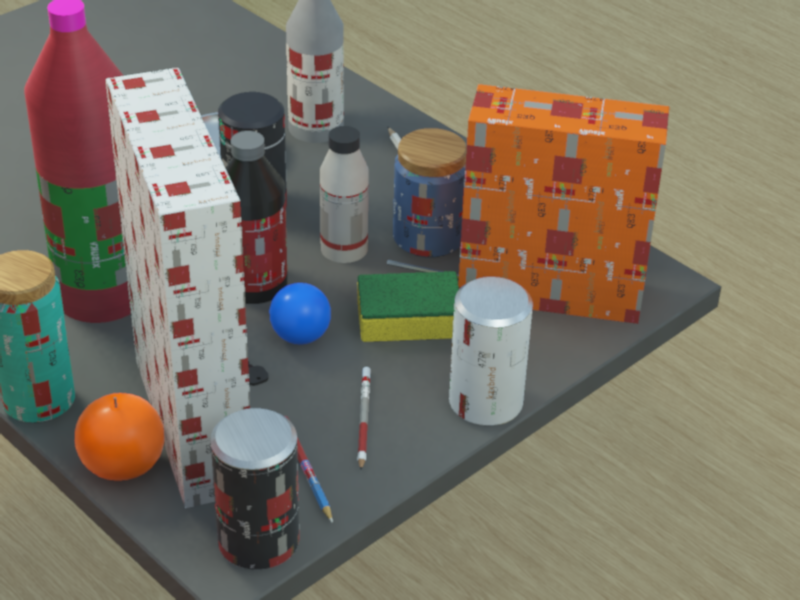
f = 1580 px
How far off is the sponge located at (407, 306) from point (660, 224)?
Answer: 1.54m
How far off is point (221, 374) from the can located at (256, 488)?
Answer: 0.10m
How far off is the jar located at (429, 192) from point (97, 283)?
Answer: 0.33m
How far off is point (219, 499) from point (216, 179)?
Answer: 0.25m
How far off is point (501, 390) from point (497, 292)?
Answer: 0.09m
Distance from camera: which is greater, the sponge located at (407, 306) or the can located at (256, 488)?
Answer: the sponge
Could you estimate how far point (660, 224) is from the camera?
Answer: 2.93m
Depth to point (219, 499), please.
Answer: 1.23m
